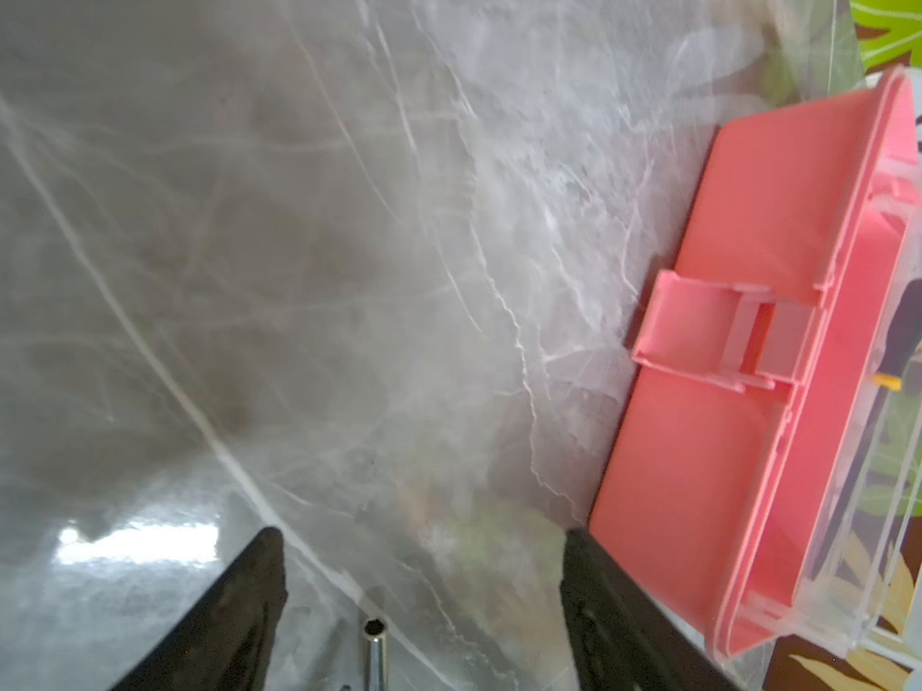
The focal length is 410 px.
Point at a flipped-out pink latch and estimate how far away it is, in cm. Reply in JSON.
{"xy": [722, 336], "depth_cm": 19.8}
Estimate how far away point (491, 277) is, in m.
0.163
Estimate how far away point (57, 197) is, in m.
0.089
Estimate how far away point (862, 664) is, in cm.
54.3
